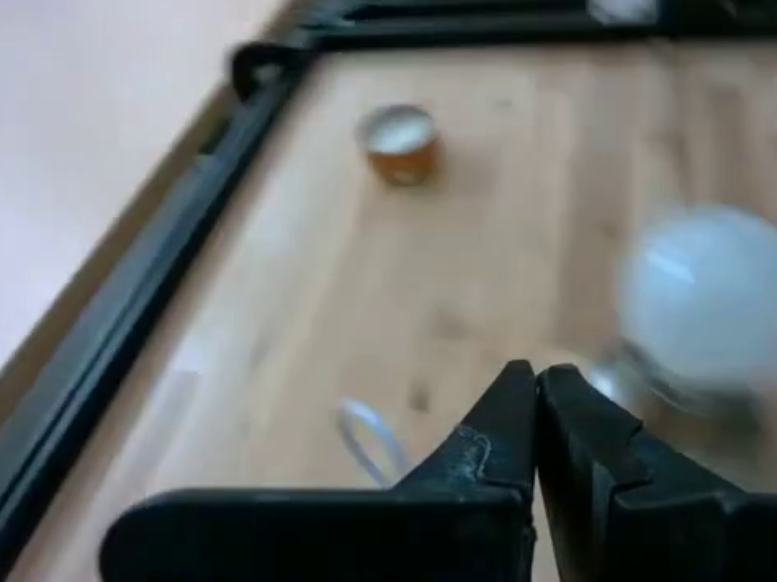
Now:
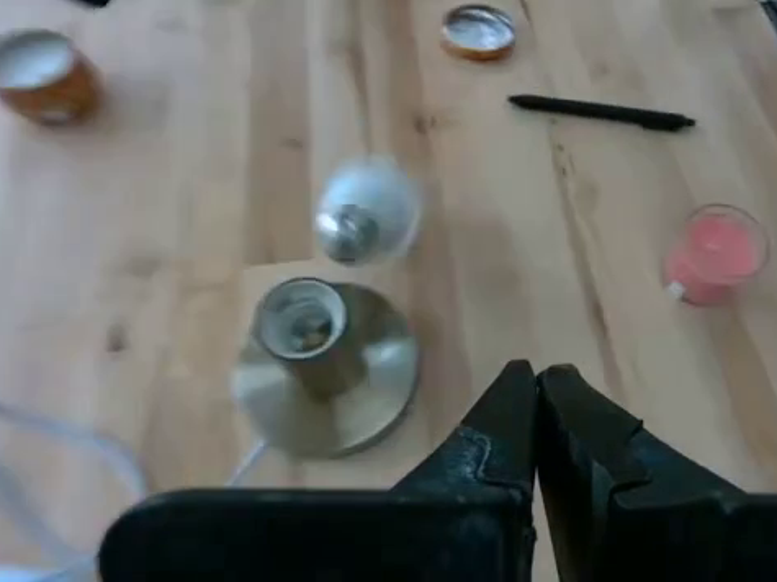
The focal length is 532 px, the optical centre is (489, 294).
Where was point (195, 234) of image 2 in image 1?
[504, 307]
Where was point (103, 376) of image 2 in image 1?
[403, 432]
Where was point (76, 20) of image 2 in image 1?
[431, 96]
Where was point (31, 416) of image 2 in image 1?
[339, 453]
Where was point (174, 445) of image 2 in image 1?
hidden
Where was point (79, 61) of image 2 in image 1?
[435, 134]
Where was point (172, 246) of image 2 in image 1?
[481, 314]
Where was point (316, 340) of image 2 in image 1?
hidden
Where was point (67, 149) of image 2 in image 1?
[406, 208]
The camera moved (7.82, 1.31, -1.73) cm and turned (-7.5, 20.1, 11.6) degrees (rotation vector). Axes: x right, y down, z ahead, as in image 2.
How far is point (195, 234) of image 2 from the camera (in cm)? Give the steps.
In image 1: (504, 307)
Lens distortion: small
With the camera's turn undone = (504, 307) rotated by (7.5, -20.1, -11.6) degrees = (307, 252)
Parallax in x = 307 - 195 = 112 px
Pixels from centre = 307 - 489 = -182 px
Depth = (focal length * move right - pixels from centre * move ahead) / parallax = (532 * 7.82 - (-182) * (-1.73)) / 112 = (4160.24 - 314.86) / 112 = 3845.38 / 112 = 34.3 cm
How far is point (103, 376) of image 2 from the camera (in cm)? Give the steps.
In image 1: (403, 432)
Lens distortion: small
With the camera's turn undone = (403, 432) rotated by (7.5, -20.1, -11.6) degrees = (225, 407)
Parallax in x = 225 - 103 = 122 px
Pixels from centre = 225 - 489 = -264 px
Depth = (focal length * move right - pixels from centre * move ahead) / parallax = (532 * 7.82 - (-264) * (-1.73)) / 122 = (4160.24 - 456.72) / 122 = 3703.52 / 122 = 30.4 cm
